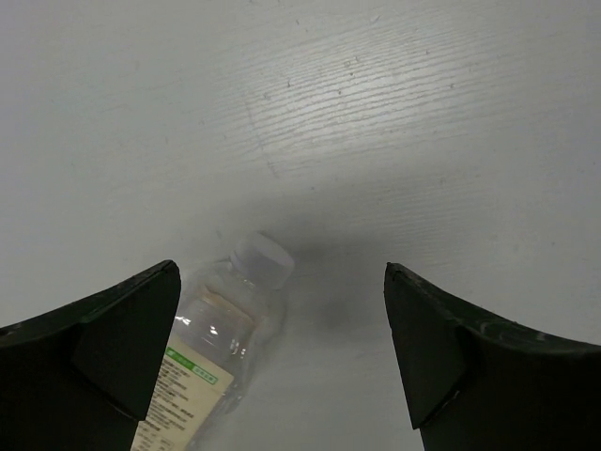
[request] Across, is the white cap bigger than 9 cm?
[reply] no
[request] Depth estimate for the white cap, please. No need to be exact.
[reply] about 28 cm
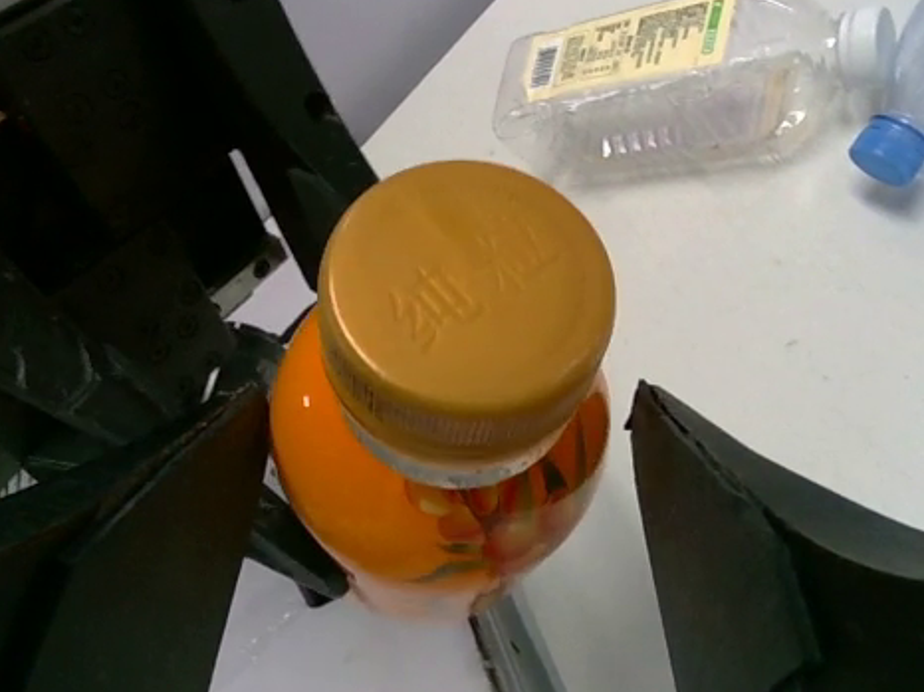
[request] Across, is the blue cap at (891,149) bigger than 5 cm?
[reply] no
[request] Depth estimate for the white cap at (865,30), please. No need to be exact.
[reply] about 38 cm
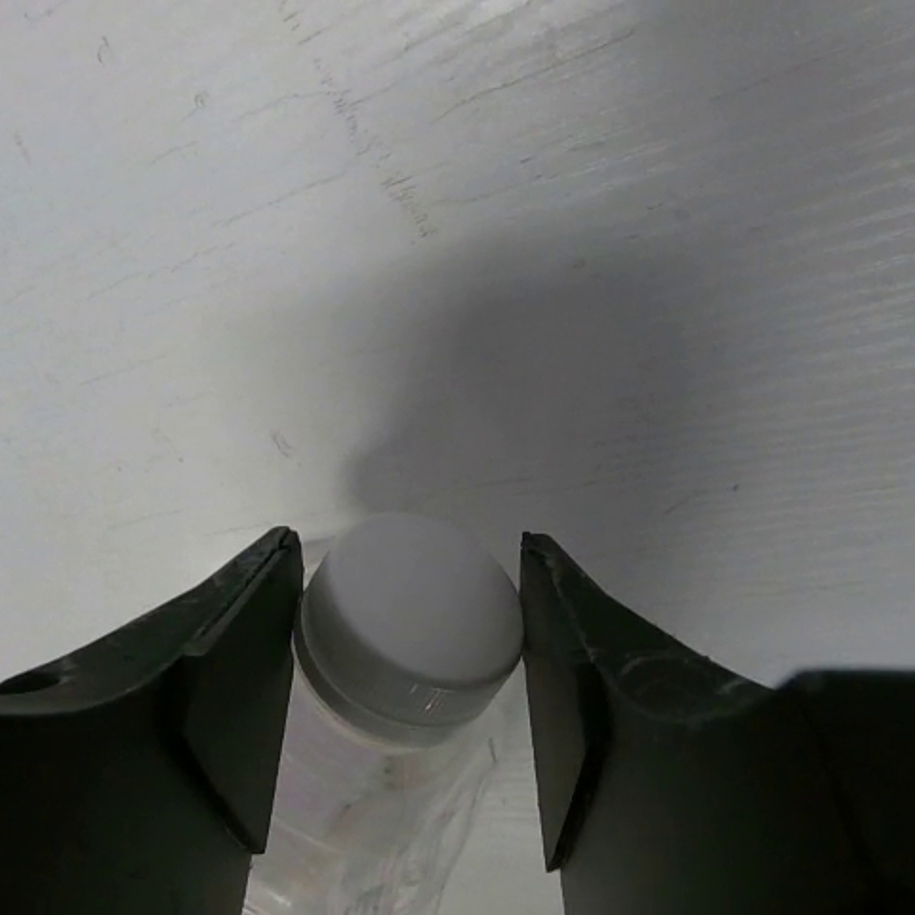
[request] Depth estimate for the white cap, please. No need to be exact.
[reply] about 13 cm
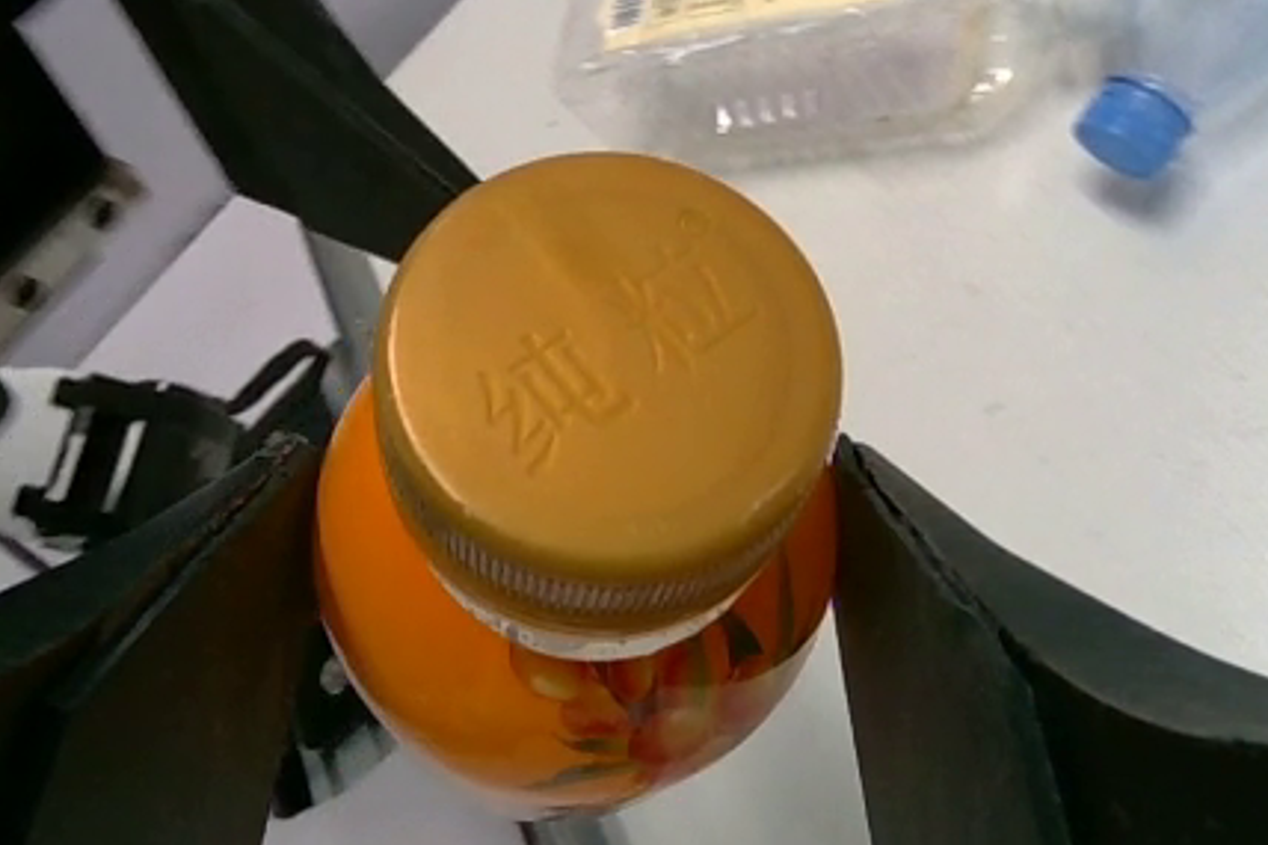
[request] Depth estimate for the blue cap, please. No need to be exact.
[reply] about 37 cm
